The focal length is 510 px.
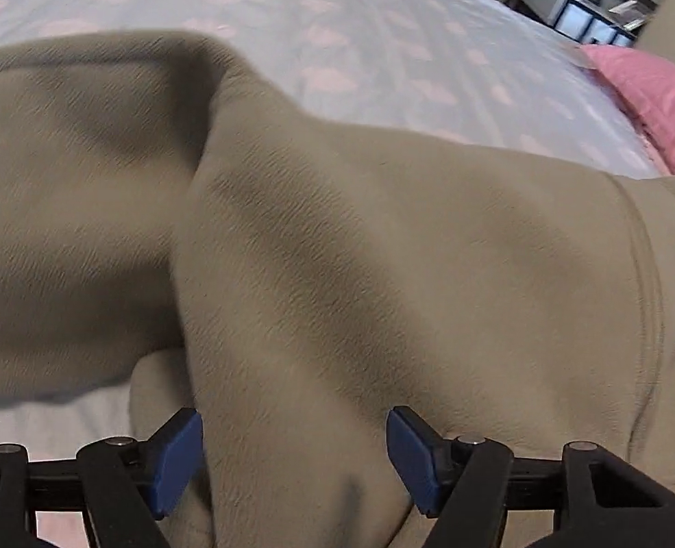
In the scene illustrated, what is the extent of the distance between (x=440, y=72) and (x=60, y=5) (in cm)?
57.6

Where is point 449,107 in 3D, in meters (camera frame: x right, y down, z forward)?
(0.157, -0.231, 0.672)

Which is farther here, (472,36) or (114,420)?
(472,36)

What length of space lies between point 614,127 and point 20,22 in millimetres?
1122

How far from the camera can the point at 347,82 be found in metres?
0.61

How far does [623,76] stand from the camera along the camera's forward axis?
42.84 inches

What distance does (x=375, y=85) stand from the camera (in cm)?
63.3

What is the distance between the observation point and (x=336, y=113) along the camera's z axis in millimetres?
550

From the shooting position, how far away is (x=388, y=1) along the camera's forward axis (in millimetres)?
947

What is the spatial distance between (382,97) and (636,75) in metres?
0.88

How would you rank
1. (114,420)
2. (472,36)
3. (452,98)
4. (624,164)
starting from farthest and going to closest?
(472,36), (624,164), (452,98), (114,420)

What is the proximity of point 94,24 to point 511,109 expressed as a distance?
62.8cm

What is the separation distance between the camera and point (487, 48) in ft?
3.18

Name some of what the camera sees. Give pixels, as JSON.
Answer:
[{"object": "tan fleece garment", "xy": [364, 251]}]

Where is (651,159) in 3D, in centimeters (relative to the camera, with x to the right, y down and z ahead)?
(70.0, -25.7, 95.8)

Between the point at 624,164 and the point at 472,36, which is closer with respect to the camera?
the point at 624,164

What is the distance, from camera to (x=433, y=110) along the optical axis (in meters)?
0.65

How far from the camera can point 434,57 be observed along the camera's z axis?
2.622ft
